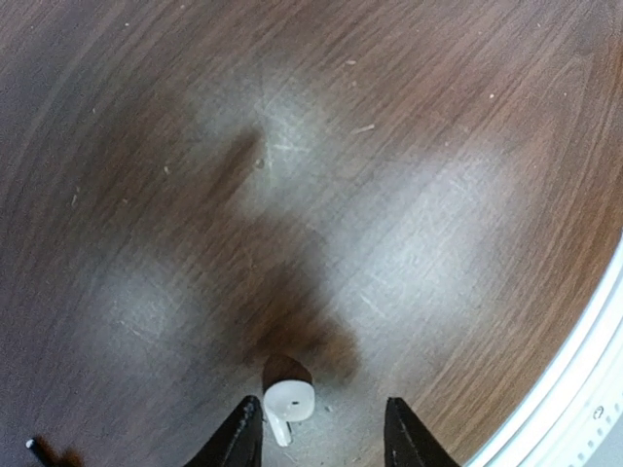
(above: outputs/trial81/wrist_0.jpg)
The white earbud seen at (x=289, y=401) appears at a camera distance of 105mm.
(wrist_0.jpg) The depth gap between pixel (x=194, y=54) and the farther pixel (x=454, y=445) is 33mm.
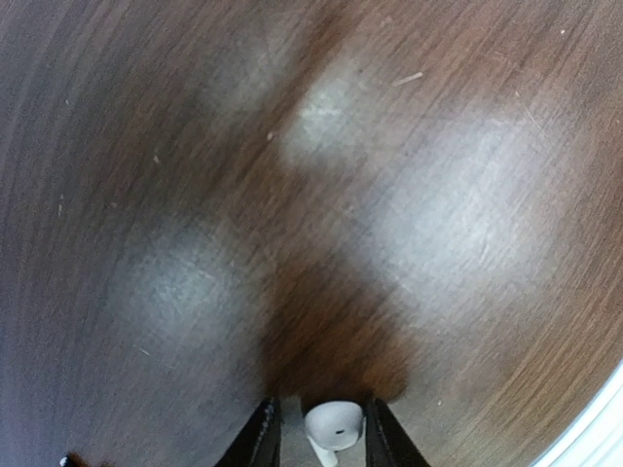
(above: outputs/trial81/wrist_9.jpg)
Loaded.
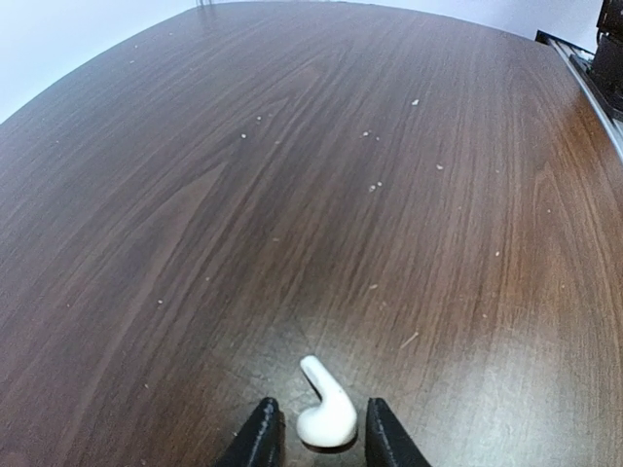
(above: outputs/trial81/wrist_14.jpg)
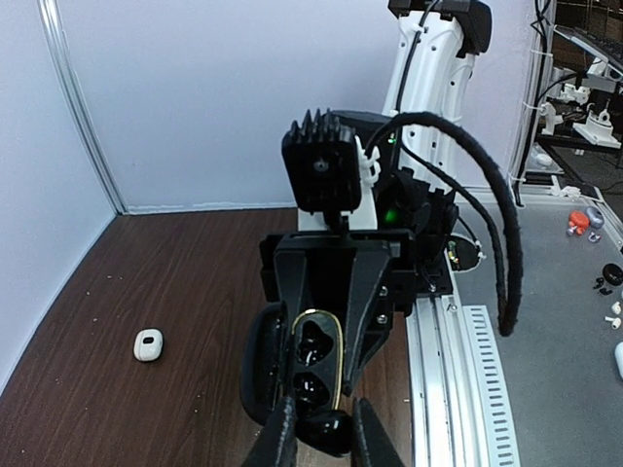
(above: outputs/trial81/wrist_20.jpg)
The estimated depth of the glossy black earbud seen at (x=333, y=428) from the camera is 83mm.
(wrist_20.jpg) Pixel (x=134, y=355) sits 441mm from the camera.
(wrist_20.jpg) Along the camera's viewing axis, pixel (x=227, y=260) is 592mm out.
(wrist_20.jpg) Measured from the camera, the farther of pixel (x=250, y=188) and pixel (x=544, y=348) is pixel (x=250, y=188).
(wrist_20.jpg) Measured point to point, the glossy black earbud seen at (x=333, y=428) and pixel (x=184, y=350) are 433mm apart.
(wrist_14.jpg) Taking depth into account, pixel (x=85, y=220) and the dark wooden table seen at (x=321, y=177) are 139mm apart.
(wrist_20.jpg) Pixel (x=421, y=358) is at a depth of 408mm.
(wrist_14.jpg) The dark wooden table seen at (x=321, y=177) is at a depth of 167mm.
